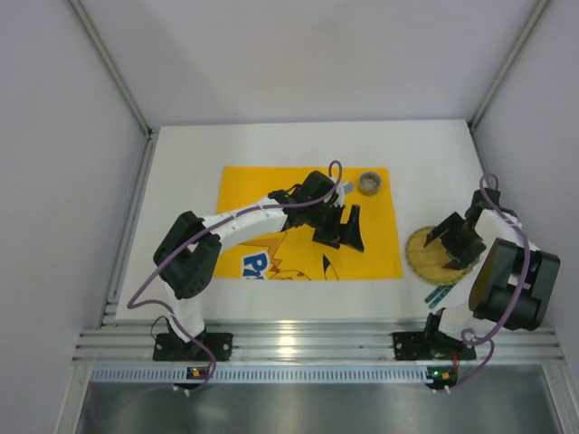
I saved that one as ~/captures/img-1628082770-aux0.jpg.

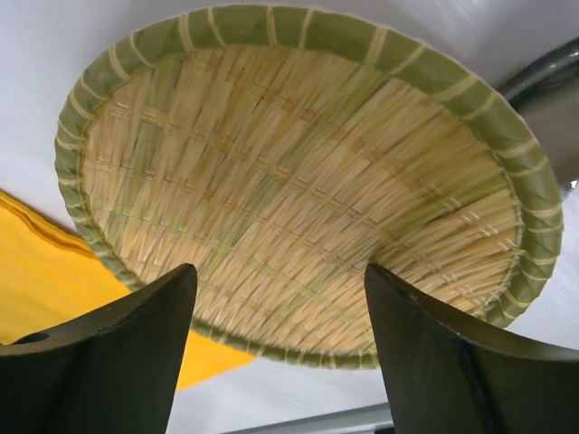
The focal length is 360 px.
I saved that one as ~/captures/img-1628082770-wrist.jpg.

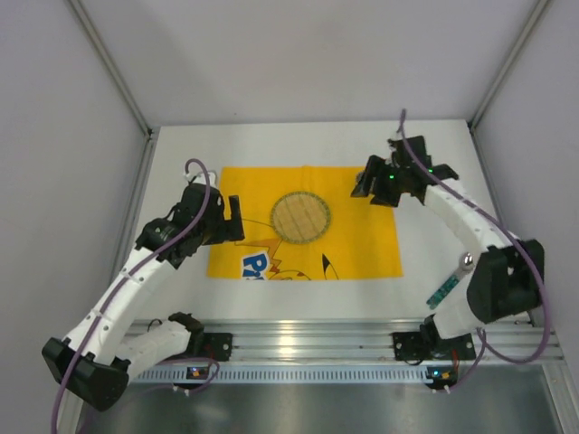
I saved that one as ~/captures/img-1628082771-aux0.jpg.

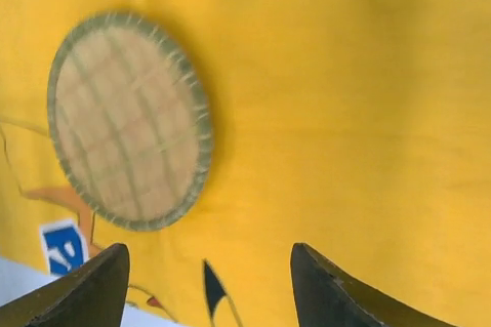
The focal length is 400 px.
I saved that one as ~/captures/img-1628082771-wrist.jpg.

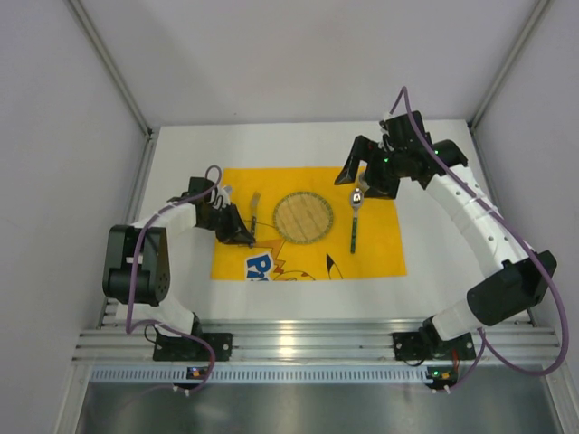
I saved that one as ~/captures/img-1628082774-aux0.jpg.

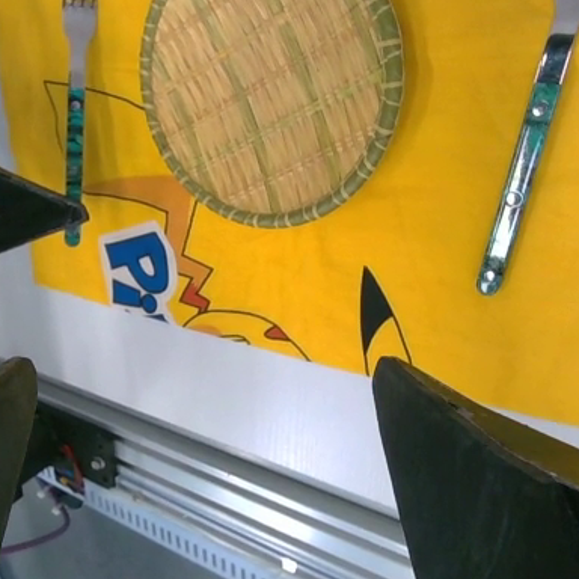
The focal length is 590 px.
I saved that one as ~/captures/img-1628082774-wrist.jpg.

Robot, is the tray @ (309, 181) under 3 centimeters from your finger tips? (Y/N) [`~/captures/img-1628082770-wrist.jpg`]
N.
